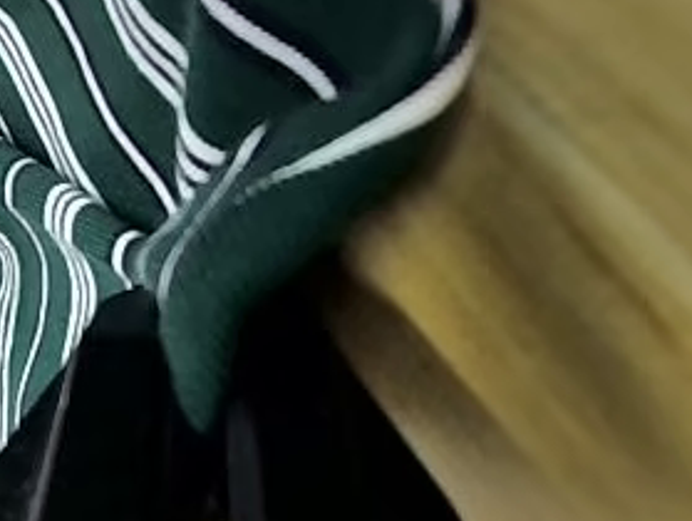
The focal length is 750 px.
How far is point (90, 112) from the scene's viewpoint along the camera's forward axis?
11.6 centimetres

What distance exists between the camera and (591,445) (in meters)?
0.075

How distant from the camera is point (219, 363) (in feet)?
0.243

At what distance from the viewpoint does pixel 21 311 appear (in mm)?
148

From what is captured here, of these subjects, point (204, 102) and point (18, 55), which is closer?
point (204, 102)

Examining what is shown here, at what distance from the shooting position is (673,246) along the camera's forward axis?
63 millimetres

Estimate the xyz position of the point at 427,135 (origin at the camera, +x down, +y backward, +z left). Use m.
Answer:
(-0.011, -0.068, -0.007)

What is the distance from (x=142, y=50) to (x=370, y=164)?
46 mm

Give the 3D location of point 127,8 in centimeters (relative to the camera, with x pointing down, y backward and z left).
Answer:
(-3.5, -9.8, 2.9)

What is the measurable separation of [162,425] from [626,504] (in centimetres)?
4.1

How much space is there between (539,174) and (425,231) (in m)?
0.011

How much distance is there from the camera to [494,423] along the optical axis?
0.264 ft

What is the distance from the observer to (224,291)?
2.89 inches

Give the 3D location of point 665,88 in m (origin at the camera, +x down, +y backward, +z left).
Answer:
(-0.012, -0.059, -0.022)

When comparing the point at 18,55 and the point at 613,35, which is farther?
the point at 18,55

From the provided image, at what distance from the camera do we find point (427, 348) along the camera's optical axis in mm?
81

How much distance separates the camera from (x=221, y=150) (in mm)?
78

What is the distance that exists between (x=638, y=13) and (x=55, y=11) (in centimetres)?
9.0

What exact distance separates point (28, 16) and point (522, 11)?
9.1cm

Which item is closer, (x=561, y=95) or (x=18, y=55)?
(x=561, y=95)
